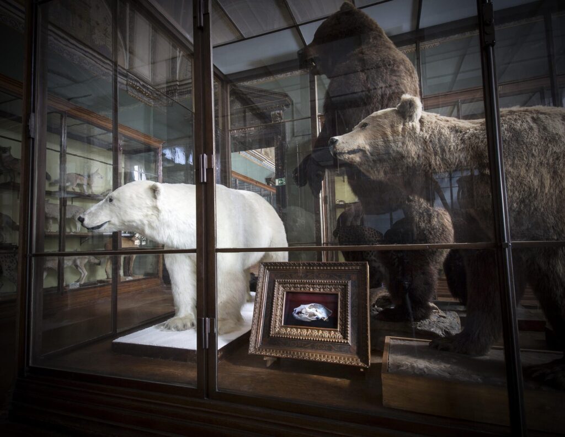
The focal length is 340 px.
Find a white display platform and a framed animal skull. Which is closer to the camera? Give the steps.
White display platform: at (177, 340), depth ≈ 257.6 cm
Framed animal skull: at (312, 312), depth ≈ 229.0 cm
Compare the depths: 229.0 < 257.6
Closer: framed animal skull
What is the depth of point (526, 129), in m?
1.93
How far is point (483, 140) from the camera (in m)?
1.96
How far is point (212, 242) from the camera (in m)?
2.31
